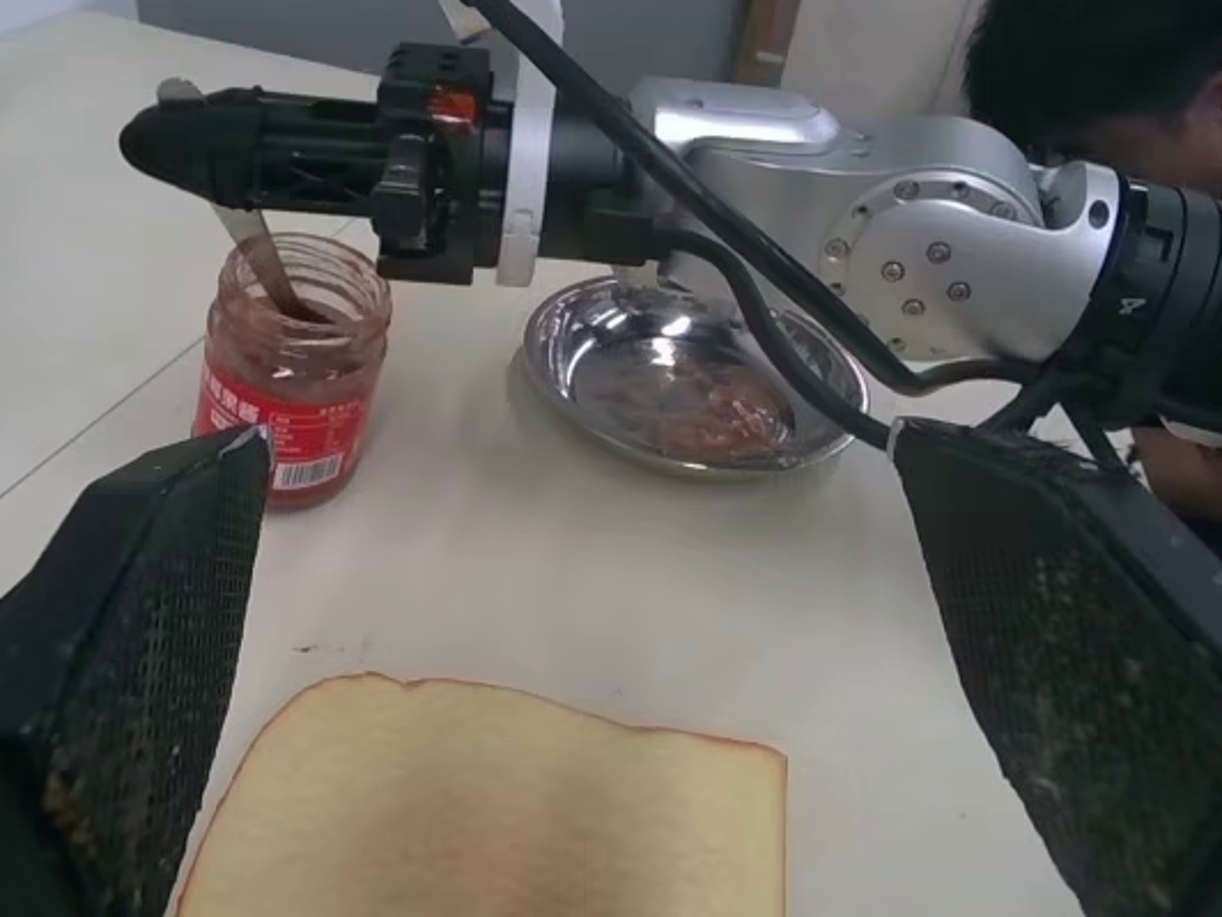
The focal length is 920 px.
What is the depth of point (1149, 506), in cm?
7.1
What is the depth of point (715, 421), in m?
0.37
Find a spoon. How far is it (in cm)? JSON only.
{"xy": [246, 242], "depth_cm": 27.1}
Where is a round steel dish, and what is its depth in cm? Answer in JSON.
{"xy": [692, 378], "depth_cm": 39.0}
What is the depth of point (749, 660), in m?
0.27
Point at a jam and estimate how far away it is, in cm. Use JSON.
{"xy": [297, 350], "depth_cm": 27.1}
